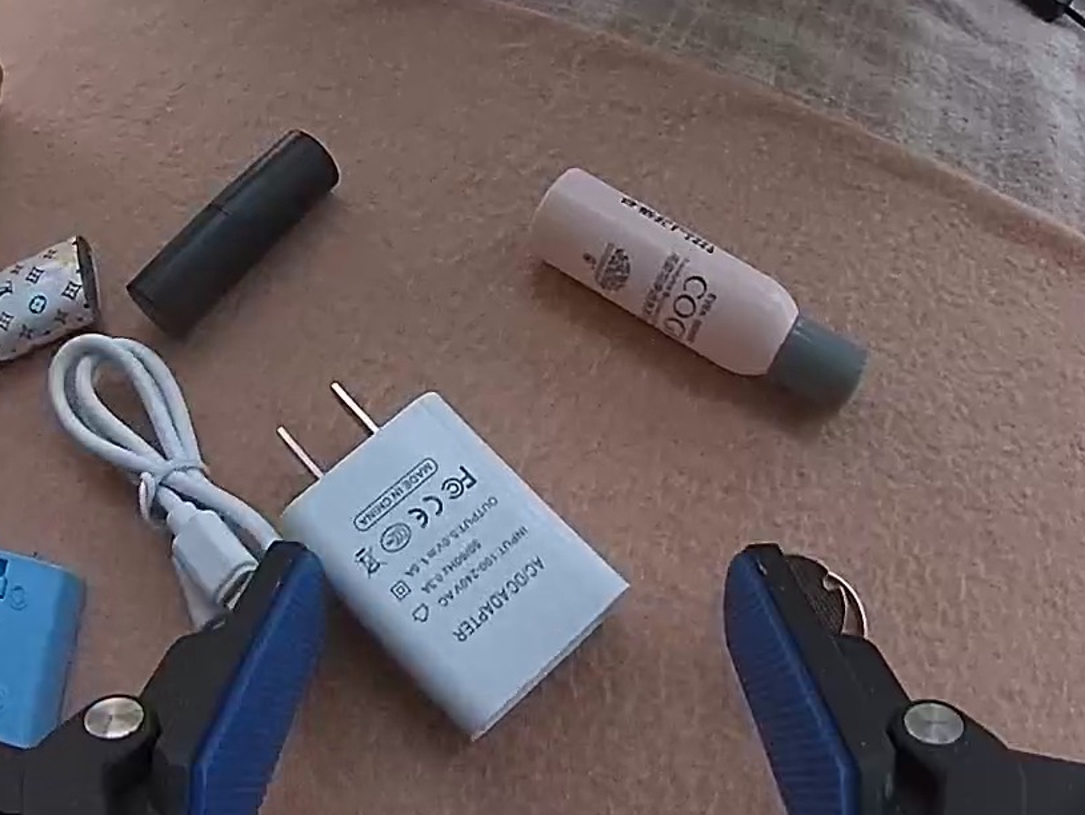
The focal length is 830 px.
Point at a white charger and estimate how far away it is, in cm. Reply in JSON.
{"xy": [439, 547], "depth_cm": 12.3}
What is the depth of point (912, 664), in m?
0.134
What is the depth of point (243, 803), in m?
0.073
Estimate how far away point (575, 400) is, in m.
0.160
